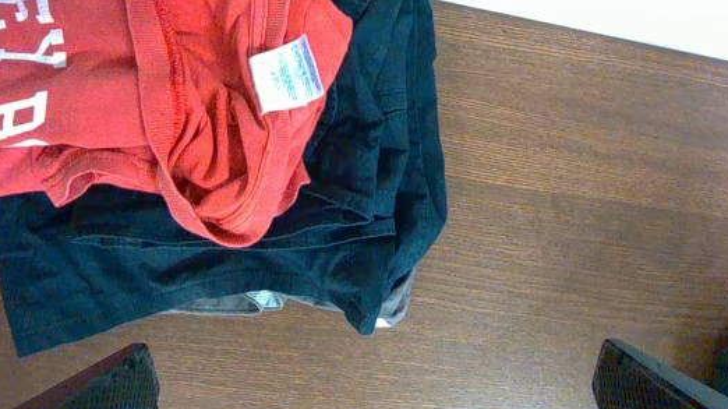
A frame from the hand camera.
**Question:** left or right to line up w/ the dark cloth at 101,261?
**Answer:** left

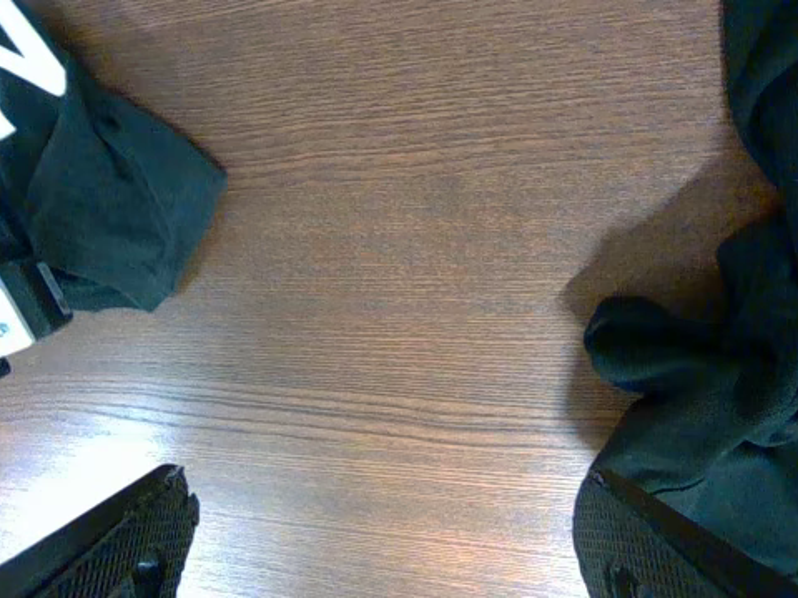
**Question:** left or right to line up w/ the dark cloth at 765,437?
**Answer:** right

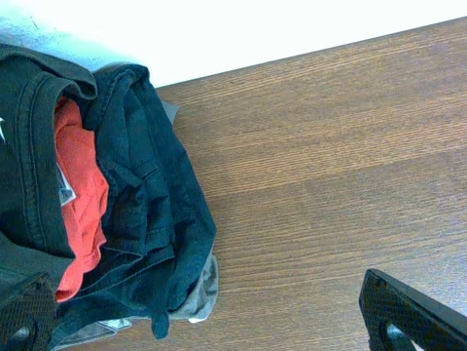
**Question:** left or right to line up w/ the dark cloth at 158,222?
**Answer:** left

